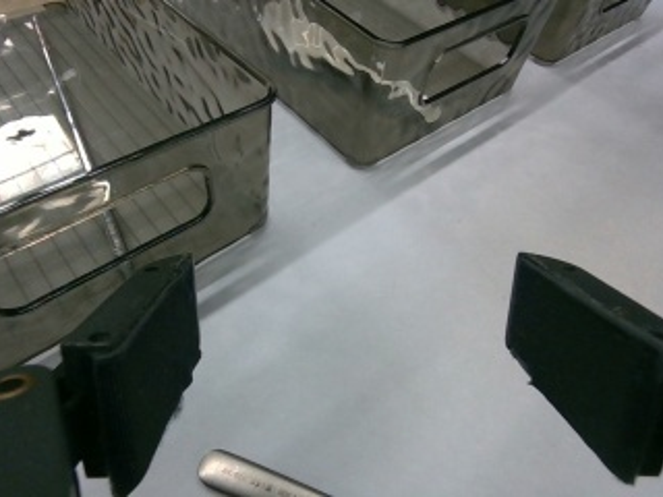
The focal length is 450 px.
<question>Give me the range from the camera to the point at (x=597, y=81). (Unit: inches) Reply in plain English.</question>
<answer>The range from the camera to the point at (x=597, y=81) is 13.4 in.</answer>
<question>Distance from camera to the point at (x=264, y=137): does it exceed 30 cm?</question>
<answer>No.</answer>
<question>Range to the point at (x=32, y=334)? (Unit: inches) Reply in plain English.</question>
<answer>Along the camera's viewing axis, the point at (x=32, y=334) is 6.4 in out.</answer>
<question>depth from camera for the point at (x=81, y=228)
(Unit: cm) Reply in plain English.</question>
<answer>The estimated depth of the point at (x=81, y=228) from the camera is 20.9 cm.</answer>
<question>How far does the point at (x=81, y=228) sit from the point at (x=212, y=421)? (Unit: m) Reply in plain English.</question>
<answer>The point at (x=212, y=421) and the point at (x=81, y=228) sit about 0.112 m from each other.</answer>
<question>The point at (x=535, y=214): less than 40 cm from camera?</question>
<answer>Yes.</answer>
